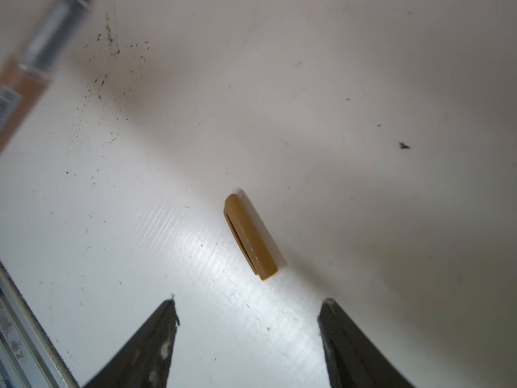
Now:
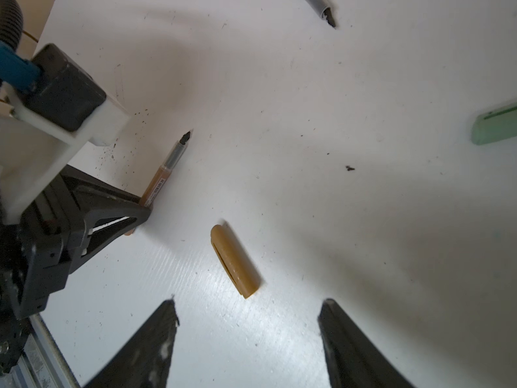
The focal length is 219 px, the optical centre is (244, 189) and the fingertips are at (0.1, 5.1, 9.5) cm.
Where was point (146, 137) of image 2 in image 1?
[145, 77]
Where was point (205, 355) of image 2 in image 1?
[207, 334]
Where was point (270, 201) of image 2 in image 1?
[300, 174]
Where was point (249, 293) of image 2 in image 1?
[267, 275]
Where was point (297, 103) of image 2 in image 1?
[346, 59]
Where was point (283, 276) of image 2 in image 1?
[307, 260]
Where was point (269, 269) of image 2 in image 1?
[291, 250]
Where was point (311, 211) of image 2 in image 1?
[349, 190]
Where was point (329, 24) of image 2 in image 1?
out of view
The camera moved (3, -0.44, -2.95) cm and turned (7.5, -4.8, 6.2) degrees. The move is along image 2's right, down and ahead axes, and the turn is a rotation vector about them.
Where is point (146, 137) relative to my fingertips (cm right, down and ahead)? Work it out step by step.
Same point in image 1: (145, 77)
Lens distortion: small
Corrected for the turn = (145, 77) rotated by (-7.5, 4.8, -6.2) degrees = (162, 123)
Parallax in x = 162 − 146 = 16 px
Pixels from centre = 162 − 244 = -82 px
Depth = (focal length × move right − pixels from centre × move ahead) ÷ parallax = (219 × 3 − (-82) × (-2.95)) ÷ 16 = (657 − 241.9) ÷ 16 = 415.1 ÷ 16 = 25.9 cm
Right of the camera ≈ -11.7 cm
Down from the camera ≈ -5.7 cm
From the fingertips = (right, down, depth) − fingertips = (-11.7, -5.7, 25.9) − (0.1, 5.1, 9.5) = (-11.8, -10.8, 16.4) cm
Between the fingers? no
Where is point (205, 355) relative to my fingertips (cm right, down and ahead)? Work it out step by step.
Same point in image 1: (207, 334)
Lens distortion: small
Corrected for the turn = (207, 334) rotated by (-7.5, 4.8, -6.2) degrees = (242, 381)
Parallax in x = 242 − 205 = 37 px
Pixels from centre = 242 − 244 = -2 px
Depth = (focal length × move right − pixels from centre × move ahead) ÷ parallax = (219 × 3 − (-2) × (-2.95)) ÷ 37 = (657 − 5.9) ÷ 37 = 651.1 ÷ 37 = 17.6 cm
Right of the camera ≈ -3.2 cm
Down from the camera ≈ 12.5 cm
From the fingertips = (right, down, depth) − fingertips = (-3.2, 12.5, 17.6) − (0.1, 5.1, 9.5) = (-3.3, 7.4, 8.1) cm
Between the fingers? no
